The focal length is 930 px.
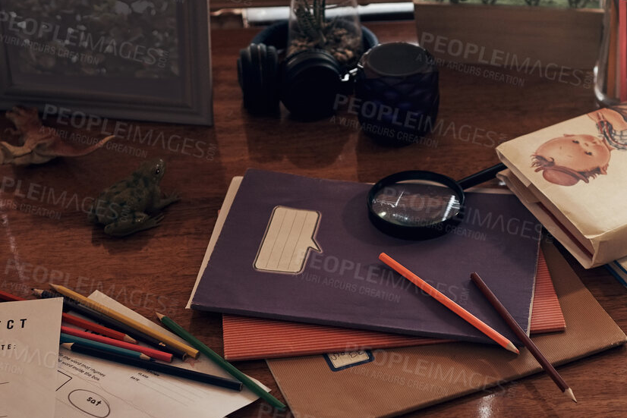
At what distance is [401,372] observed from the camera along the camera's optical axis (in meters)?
0.93

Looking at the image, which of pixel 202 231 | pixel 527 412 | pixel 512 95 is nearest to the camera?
pixel 527 412

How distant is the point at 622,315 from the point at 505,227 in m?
0.17

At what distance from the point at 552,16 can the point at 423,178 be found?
35 cm

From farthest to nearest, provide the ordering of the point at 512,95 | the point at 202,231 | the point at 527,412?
the point at 512,95
the point at 202,231
the point at 527,412

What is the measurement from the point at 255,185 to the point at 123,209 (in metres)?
0.16

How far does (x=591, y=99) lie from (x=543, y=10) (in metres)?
0.14

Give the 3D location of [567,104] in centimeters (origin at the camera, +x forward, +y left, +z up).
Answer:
(130, -35, 15)

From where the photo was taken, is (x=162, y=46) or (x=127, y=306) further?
(x=162, y=46)

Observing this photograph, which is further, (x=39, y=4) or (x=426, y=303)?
(x=39, y=4)

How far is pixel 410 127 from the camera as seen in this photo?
4.01 feet

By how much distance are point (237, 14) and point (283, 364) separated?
760 mm

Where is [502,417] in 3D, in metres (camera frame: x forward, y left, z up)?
(0.89, -0.18, -0.20)

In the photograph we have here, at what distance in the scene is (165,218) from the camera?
1147mm

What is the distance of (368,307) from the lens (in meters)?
0.98

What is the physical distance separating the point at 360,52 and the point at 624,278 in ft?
1.66

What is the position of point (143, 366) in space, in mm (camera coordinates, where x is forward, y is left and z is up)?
(946, 170, -159)

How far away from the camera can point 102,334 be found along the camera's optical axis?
98cm

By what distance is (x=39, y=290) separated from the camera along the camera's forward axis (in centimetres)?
105

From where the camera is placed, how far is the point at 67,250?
1.11 m

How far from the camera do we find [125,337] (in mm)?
975

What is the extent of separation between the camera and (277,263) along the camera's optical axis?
3.43 feet

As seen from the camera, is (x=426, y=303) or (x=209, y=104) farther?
(x=209, y=104)
